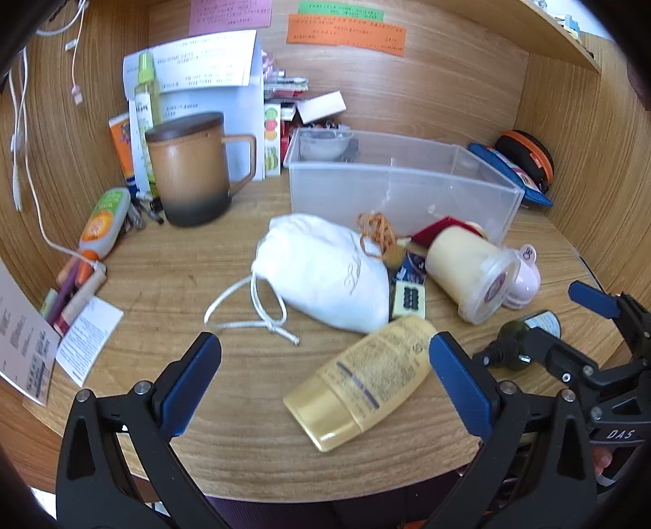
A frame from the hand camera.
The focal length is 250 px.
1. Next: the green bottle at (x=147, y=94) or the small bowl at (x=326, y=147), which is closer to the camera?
The green bottle
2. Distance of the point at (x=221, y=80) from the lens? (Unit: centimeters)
Approximately 20.7 cm
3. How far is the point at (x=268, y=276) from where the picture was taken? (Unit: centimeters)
Approximately 15.6 cm
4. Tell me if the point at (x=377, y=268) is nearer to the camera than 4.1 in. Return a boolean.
False
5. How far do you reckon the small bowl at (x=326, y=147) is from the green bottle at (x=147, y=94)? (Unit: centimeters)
Approximately 26.3 cm
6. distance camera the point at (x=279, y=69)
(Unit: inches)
Approximately 13.0 in
